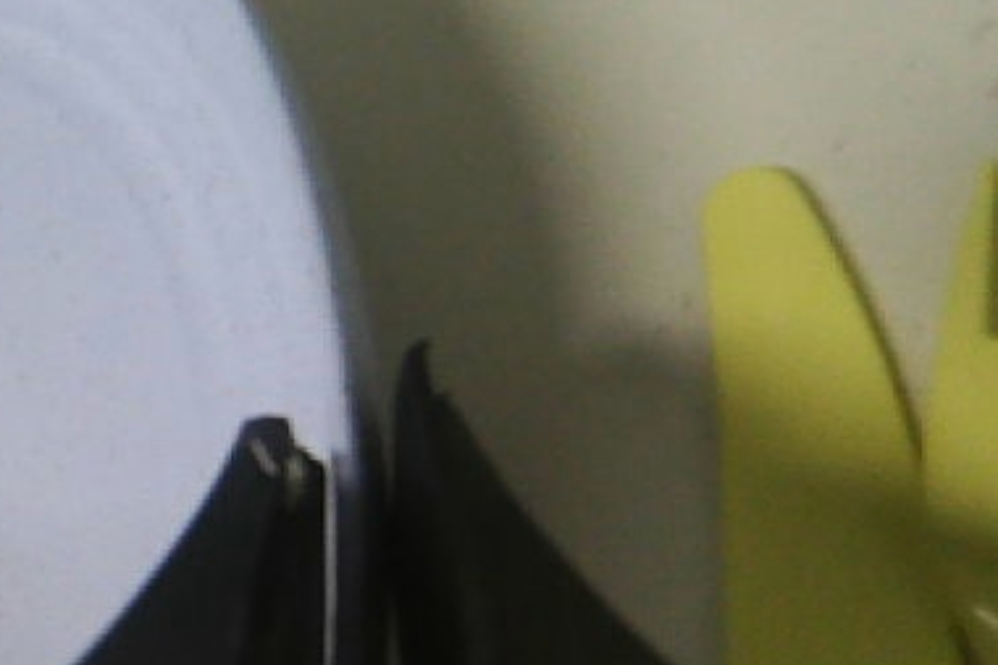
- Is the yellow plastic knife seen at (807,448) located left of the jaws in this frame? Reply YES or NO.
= NO
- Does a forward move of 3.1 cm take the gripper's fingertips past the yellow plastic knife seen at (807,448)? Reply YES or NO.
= YES
